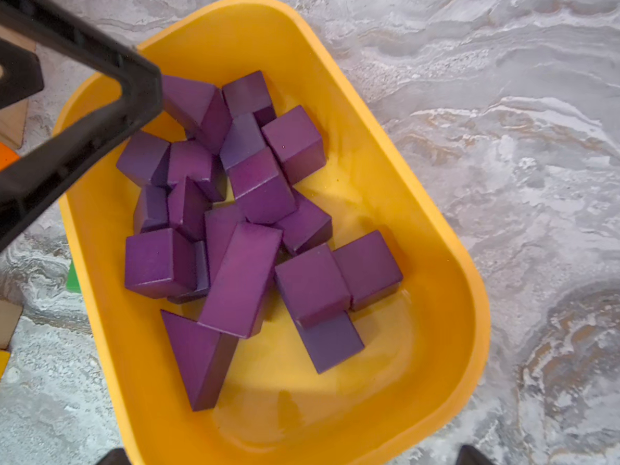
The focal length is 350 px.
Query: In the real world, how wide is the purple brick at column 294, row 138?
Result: 29 millimetres.
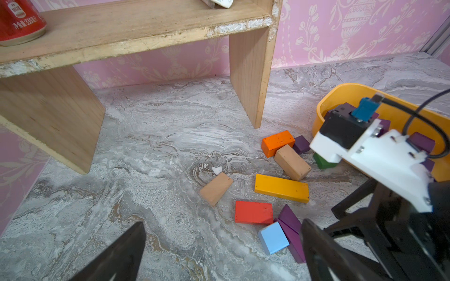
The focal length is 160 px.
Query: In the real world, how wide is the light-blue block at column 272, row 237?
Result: 34 millimetres.
